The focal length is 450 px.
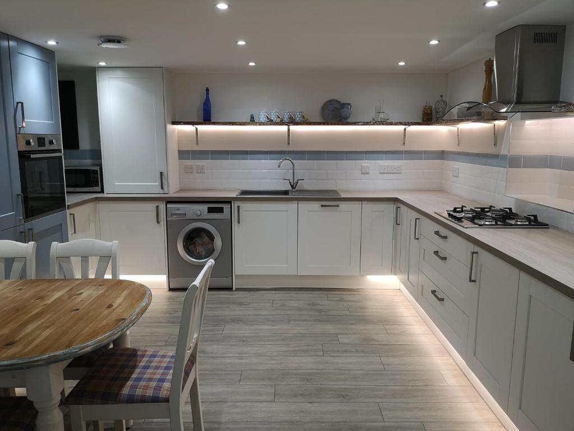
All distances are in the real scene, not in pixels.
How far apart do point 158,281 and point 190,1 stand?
290 cm

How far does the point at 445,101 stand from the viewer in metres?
4.50

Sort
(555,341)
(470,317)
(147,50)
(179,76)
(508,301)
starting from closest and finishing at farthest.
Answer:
1. (555,341)
2. (508,301)
3. (470,317)
4. (147,50)
5. (179,76)

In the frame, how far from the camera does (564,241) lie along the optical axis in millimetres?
2439

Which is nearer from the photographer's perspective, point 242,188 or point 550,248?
point 550,248

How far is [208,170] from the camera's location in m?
4.82

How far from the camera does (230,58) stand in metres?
3.91

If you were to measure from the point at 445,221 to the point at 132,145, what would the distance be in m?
3.02

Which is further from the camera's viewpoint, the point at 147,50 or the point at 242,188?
the point at 242,188

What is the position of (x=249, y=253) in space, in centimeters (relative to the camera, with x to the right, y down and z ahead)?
(-37, 37, 436)

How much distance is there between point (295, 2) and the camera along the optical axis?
2338 mm

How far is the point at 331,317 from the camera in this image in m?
3.75

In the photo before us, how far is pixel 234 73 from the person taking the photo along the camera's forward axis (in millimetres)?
4648

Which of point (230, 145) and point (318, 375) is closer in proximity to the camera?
point (318, 375)

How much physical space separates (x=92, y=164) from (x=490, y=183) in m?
3.87

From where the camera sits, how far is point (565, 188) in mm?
2842

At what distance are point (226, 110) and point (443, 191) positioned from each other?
2441mm

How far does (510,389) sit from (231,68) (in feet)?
11.8

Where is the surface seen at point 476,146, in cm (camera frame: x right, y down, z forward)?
(163, -59, 383)

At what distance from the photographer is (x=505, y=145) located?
3189mm

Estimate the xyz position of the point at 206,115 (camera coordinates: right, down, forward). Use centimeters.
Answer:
(-84, -103, 460)

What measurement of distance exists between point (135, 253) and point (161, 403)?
2853mm

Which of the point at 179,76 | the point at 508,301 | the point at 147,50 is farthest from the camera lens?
the point at 179,76
